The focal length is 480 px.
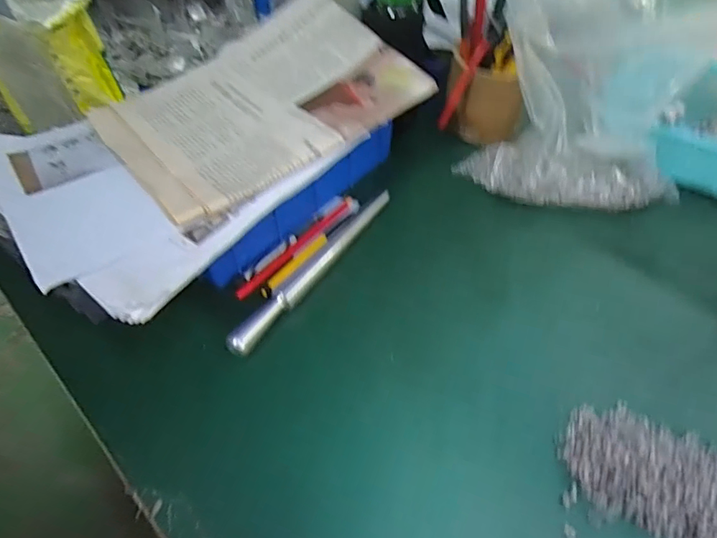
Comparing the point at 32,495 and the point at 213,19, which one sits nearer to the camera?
the point at 32,495

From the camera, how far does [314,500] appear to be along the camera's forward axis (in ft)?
1.12

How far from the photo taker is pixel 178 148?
0.42m

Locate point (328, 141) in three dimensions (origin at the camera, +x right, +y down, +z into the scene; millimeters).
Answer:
(-26, -113, 423)

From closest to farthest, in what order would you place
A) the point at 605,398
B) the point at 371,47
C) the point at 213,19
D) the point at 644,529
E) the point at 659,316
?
1. the point at 644,529
2. the point at 605,398
3. the point at 659,316
4. the point at 371,47
5. the point at 213,19

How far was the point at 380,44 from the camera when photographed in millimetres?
492

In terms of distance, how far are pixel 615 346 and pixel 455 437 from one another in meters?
0.17

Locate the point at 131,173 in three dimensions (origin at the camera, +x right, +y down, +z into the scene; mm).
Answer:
(-196, -82, 412)

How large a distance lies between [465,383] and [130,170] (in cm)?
33.6

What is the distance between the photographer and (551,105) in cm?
47.4

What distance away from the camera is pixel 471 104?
1.849ft

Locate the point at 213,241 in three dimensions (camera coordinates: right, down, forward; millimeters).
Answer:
(-115, -22, 378)

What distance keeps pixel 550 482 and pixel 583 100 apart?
0.37 meters

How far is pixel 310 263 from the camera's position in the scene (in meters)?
0.46

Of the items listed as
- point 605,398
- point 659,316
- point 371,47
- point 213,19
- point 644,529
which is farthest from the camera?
point 213,19

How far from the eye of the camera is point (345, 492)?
343 mm

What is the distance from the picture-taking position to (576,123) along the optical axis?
48.9 centimetres

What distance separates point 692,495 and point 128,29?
1.92m

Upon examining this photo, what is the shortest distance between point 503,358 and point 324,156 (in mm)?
233

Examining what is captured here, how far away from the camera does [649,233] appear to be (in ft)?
1.66

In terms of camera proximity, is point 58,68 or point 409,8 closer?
point 409,8

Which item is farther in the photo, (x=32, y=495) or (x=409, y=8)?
(x=32, y=495)

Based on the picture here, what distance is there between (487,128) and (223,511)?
1.614 ft
